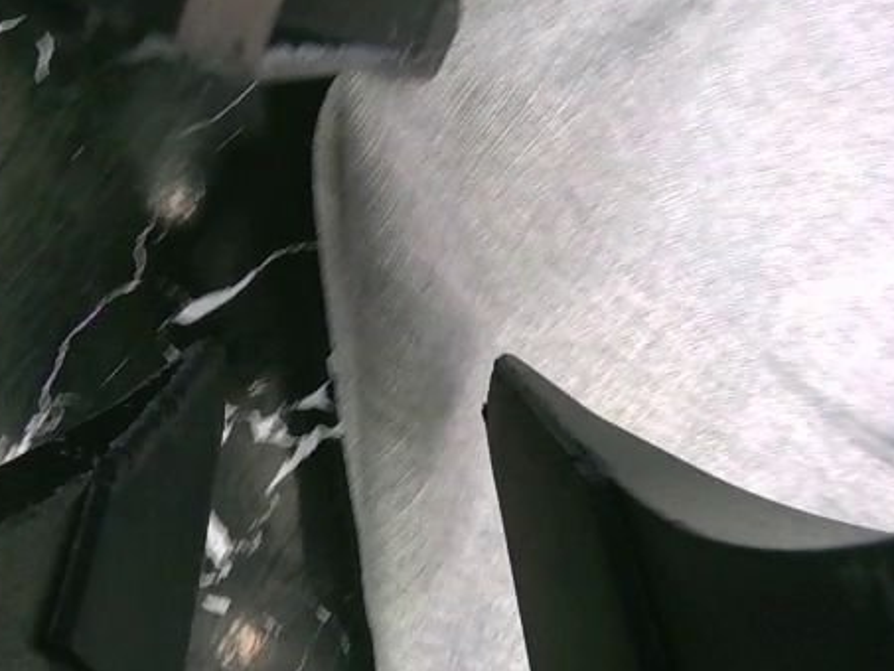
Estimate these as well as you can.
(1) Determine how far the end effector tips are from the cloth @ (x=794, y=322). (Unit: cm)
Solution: Approx. 15.1 centimeters
